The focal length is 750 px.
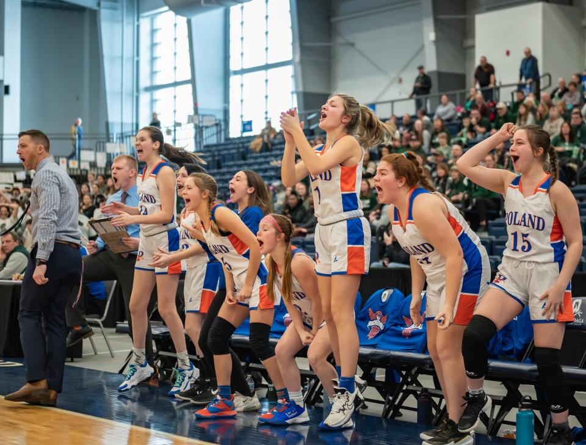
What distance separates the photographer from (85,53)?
2872cm

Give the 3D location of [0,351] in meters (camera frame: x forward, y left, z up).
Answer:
(7.45, 2.89, -1.27)

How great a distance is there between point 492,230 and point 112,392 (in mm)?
5650

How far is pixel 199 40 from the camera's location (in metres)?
25.0

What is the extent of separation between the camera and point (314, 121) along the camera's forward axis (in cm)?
2116

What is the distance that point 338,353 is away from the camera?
4250 mm

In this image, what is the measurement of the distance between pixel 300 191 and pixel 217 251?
7011 mm

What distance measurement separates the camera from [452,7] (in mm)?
19625

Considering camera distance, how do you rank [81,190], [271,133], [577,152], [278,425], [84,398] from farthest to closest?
1. [271,133]
2. [81,190]
3. [577,152]
4. [84,398]
5. [278,425]

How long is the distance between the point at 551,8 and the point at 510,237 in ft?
48.1

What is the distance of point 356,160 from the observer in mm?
4195

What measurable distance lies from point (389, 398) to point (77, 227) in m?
2.33

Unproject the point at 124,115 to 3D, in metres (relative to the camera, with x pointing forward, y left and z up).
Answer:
(28.02, 6.26, 4.00)

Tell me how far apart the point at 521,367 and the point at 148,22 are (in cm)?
2635

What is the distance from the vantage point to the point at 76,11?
28562 millimetres

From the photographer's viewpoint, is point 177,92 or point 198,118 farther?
point 177,92

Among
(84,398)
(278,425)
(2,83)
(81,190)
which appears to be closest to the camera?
(278,425)

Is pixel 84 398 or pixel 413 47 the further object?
pixel 413 47

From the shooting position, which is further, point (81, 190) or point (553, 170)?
point (81, 190)

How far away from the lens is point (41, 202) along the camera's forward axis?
4.79 meters

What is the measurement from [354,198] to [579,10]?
15.2 m

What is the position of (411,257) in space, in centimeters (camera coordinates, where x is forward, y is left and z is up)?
(409, -64, -19)

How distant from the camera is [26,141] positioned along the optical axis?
16.3 feet
